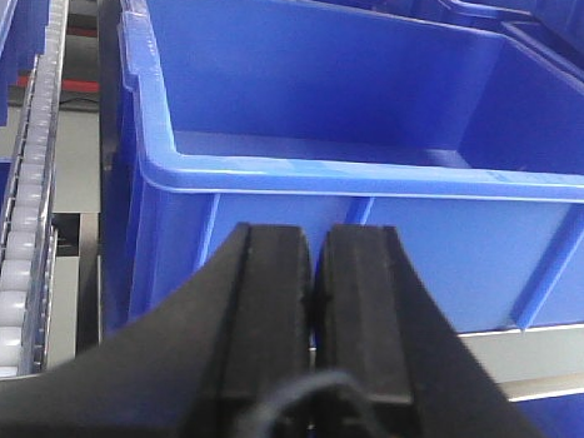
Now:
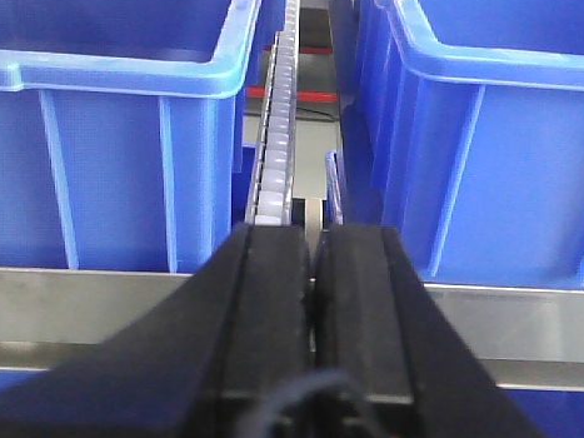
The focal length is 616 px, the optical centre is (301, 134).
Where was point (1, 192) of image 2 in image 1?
out of view
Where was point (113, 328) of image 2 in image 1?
out of view
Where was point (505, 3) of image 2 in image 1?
[266, 54]
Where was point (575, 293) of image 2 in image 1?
hidden
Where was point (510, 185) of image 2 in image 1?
hidden
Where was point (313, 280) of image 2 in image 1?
on the gripper
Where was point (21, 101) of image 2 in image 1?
out of view
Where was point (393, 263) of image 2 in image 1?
on the gripper
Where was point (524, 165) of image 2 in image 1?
hidden
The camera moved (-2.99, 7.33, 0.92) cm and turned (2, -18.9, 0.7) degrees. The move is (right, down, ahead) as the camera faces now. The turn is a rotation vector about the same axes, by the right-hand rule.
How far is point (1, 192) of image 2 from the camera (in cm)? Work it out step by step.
Match in image 1: out of view, so can't triangulate
Estimated depth ≈ 37.4 cm
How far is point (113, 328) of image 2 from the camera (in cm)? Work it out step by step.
Match in image 1: out of view, so can't triangulate
Estimated depth ≈ 39.5 cm
